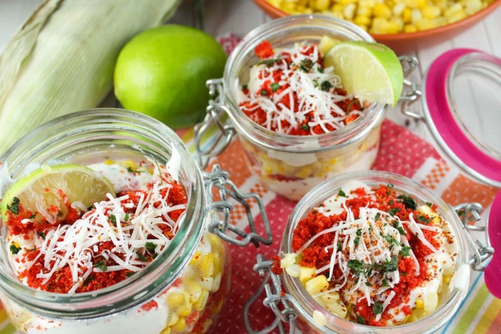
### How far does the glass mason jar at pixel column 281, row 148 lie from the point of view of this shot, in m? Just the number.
0.400

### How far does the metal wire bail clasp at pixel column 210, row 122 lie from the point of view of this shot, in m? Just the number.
0.442

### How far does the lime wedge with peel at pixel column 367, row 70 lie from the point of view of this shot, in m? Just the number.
0.395

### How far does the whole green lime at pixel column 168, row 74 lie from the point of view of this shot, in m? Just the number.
0.444

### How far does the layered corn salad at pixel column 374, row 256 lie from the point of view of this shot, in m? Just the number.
0.344

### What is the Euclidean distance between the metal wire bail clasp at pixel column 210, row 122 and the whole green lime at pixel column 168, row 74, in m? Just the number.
0.035

